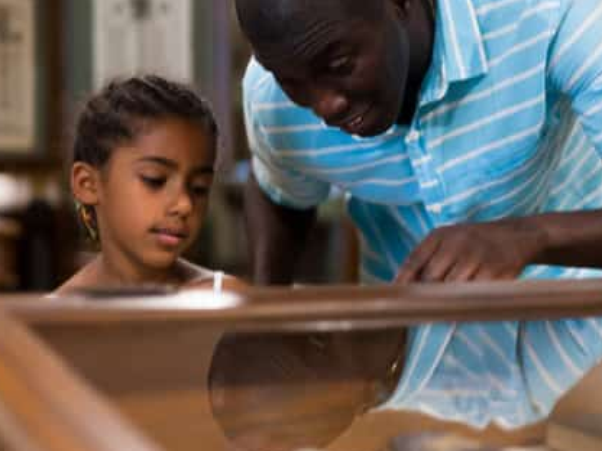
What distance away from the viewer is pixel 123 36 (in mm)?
4129

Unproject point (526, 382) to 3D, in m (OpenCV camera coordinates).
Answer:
(0.20, 0.14, 1.17)

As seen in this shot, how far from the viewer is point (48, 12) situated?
4111 mm

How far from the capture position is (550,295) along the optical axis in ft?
3.63

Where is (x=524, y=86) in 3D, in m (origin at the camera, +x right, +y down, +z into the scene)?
(0.27, -0.17, 1.61)

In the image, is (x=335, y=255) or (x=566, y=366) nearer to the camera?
(x=566, y=366)

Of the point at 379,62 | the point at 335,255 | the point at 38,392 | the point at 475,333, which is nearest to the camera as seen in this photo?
the point at 38,392

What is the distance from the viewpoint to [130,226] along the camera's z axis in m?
1.89

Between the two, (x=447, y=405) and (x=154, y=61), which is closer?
(x=447, y=405)

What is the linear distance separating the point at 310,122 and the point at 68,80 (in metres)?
2.52

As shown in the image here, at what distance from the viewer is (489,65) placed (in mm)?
1605

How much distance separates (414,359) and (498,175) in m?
0.58

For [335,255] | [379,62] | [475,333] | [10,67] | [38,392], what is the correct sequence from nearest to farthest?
[38,392]
[475,333]
[379,62]
[10,67]
[335,255]

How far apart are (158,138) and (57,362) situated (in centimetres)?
106

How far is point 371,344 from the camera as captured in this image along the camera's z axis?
1094 millimetres

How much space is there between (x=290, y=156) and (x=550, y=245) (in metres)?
0.56

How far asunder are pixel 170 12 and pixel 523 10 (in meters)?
2.63

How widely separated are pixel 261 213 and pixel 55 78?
90.9 inches

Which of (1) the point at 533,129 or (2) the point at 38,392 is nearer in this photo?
(2) the point at 38,392

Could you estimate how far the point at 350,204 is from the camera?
6.61 ft

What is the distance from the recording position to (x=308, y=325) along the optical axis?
3.43ft

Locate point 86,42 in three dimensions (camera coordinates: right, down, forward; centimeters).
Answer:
(-67, -57, 415)

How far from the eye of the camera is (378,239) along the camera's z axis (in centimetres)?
198
